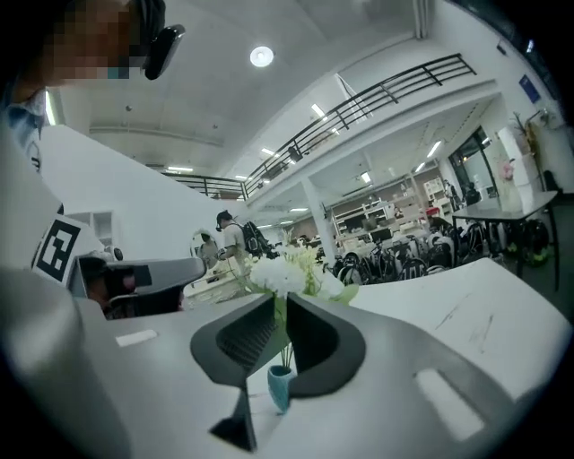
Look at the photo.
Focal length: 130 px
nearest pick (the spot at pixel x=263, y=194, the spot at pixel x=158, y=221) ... The spot at pixel x=158, y=221.
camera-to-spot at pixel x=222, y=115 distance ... 3.54m.
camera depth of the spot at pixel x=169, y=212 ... 1.56m.
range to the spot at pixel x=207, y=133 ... 4.05m.
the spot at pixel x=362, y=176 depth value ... 3.54m.
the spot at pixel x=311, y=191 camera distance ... 2.99m.
